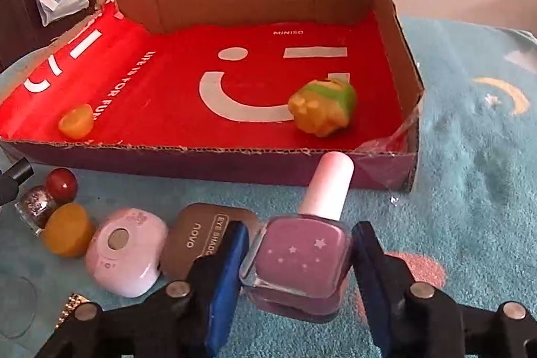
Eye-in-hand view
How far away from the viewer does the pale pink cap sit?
That's 12.7cm.
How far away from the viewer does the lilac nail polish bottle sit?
That's 10.3cm.
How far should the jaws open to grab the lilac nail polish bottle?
3.1cm
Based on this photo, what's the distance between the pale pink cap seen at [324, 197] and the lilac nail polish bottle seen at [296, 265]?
Around 3.3cm.
